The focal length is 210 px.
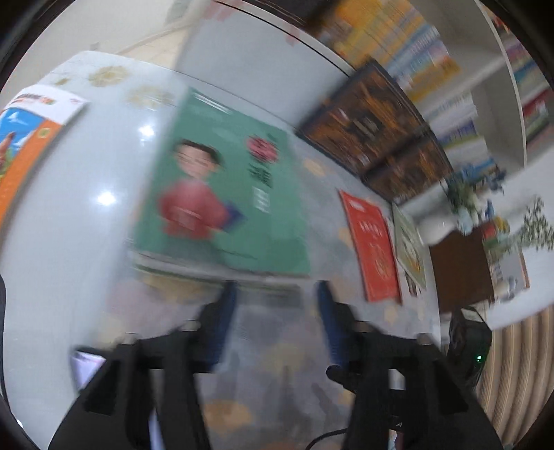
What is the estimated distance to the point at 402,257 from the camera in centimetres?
42.9

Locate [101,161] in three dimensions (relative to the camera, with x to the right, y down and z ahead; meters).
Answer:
(-0.198, -0.079, 0.173)

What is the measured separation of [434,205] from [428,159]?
299 mm

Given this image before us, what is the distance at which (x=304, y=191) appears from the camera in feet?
1.126

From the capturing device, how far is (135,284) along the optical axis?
154 millimetres

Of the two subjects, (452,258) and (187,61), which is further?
(452,258)

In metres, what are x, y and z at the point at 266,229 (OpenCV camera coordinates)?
(-0.008, -0.001, 0.203)

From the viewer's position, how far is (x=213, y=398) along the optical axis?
5.75 inches

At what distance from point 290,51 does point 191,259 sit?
37.3 cm

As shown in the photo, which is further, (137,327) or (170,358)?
(137,327)

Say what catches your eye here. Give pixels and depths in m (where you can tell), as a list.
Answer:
- green book (221, 193): 0.189 m
- orange book (24, 145)

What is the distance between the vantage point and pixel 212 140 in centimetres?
20.9

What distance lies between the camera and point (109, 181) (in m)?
0.174

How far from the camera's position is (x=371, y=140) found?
0.402m

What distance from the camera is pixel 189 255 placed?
5.88 inches

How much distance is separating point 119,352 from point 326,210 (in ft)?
1.134

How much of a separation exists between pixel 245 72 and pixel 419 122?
0.375m

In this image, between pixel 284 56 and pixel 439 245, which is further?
pixel 439 245
